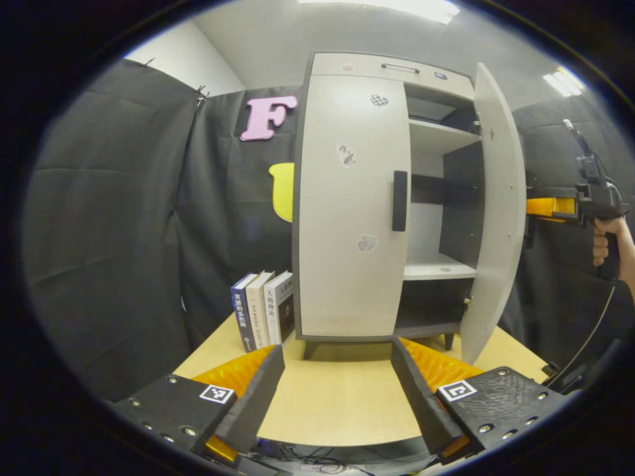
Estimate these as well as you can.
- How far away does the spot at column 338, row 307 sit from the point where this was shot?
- about 0.520 meters
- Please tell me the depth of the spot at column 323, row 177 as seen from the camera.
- about 0.474 meters
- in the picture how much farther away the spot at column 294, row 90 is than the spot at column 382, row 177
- about 0.467 meters
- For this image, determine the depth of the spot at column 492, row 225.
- about 0.405 meters
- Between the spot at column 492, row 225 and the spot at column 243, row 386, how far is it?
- about 0.600 meters
